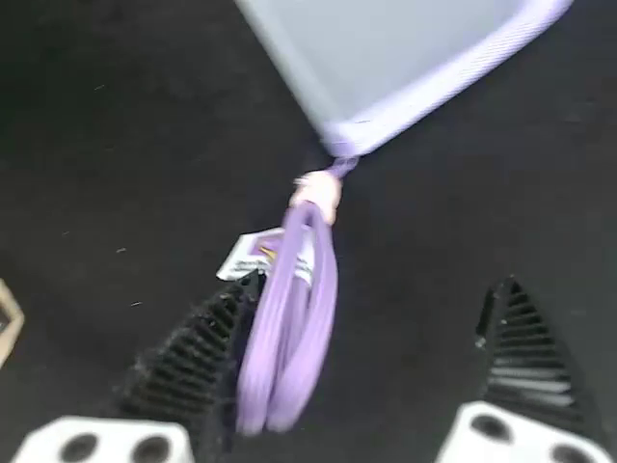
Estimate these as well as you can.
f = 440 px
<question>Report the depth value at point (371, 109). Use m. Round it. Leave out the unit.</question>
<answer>0.23</answer>
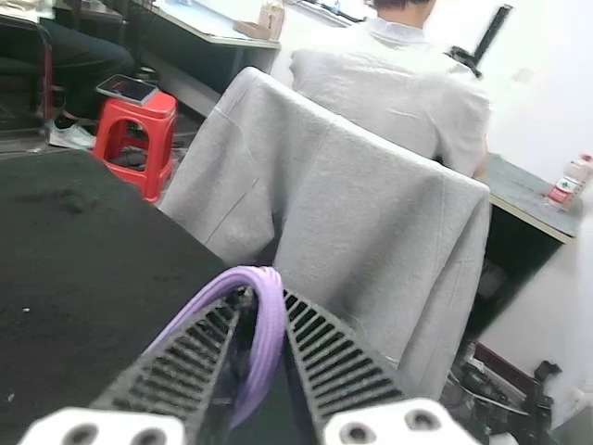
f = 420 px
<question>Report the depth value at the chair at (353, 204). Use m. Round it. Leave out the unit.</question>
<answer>0.69</answer>
